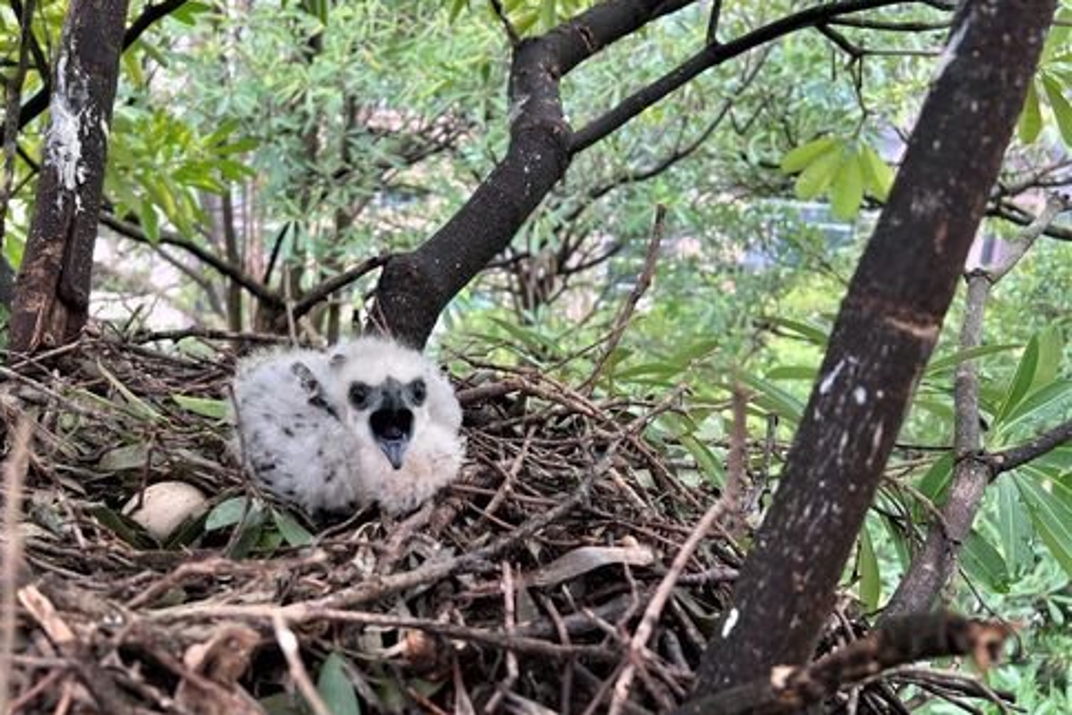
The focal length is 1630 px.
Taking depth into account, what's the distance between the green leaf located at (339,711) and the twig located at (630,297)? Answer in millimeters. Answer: 366 mm
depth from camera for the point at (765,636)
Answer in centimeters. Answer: 72.0 cm
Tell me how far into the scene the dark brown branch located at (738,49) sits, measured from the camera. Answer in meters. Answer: 1.283 m
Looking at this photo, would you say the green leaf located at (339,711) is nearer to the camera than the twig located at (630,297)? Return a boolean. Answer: true
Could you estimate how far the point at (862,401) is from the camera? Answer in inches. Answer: 27.8 in
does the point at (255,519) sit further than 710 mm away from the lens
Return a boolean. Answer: true
